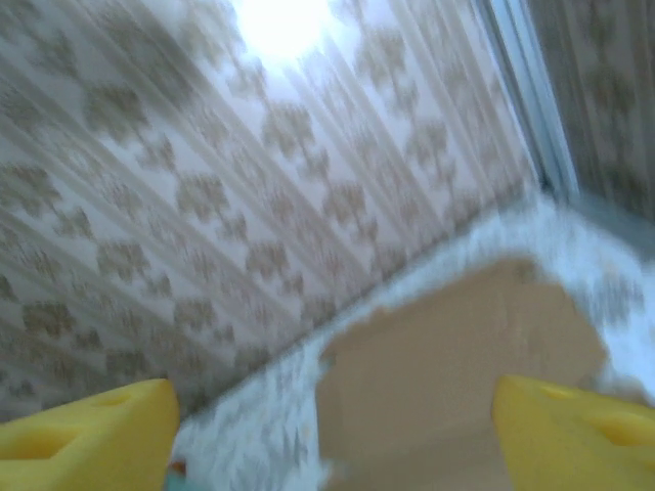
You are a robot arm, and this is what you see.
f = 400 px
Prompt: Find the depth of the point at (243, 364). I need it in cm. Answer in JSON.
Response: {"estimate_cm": 68.2}

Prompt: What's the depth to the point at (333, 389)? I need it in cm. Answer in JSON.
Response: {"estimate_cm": 56.9}

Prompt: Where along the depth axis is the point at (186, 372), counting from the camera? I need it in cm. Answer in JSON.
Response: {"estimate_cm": 66.1}

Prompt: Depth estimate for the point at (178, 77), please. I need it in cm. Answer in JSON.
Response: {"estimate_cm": 43.4}

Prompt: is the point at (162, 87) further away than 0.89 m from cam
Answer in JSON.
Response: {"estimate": false}

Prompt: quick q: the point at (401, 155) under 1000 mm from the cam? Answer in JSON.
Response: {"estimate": true}

